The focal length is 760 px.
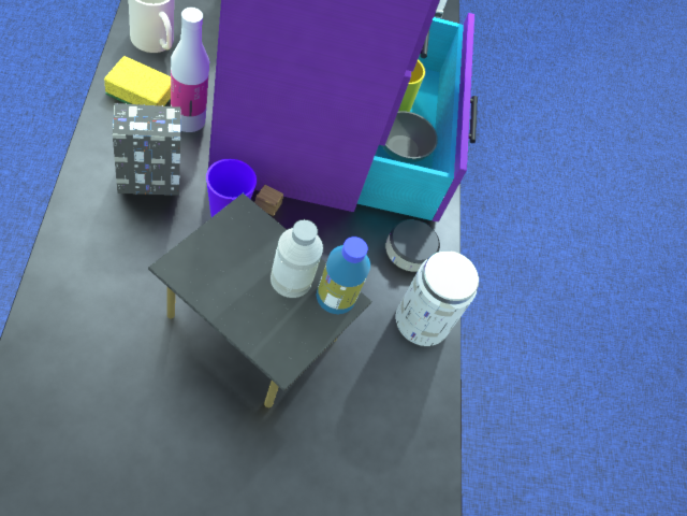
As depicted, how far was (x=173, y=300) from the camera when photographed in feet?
3.523

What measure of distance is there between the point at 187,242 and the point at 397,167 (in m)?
0.358

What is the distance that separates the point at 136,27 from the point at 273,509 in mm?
853

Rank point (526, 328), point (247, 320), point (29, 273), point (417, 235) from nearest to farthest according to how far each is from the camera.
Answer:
1. point (247, 320)
2. point (29, 273)
3. point (417, 235)
4. point (526, 328)

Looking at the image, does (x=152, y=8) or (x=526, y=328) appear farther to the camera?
(x=526, y=328)

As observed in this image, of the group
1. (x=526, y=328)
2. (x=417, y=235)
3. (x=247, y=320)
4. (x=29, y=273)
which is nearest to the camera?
(x=247, y=320)

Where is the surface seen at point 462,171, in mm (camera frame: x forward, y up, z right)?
(1180, 134, 184)

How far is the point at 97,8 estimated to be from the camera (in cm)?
230.8

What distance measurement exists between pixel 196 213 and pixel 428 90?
52.5 centimetres

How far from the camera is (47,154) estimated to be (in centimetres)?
200.3

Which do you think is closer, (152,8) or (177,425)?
(177,425)

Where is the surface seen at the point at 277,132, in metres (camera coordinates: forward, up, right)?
(1.143, 0.188, -0.099)

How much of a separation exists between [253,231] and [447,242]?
1.230 feet

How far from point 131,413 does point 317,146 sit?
0.471m

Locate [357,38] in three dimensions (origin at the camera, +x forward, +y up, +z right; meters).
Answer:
(0.972, 0.281, 0.019)

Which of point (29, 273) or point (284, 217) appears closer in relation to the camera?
point (29, 273)

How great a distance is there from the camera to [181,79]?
1.198 meters

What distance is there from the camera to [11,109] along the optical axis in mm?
2054

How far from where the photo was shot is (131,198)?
1212mm

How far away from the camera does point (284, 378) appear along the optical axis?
3.166ft

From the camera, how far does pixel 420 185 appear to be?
4.018 ft

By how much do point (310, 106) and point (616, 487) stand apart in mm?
1284

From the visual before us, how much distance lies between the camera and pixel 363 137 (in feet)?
3.696
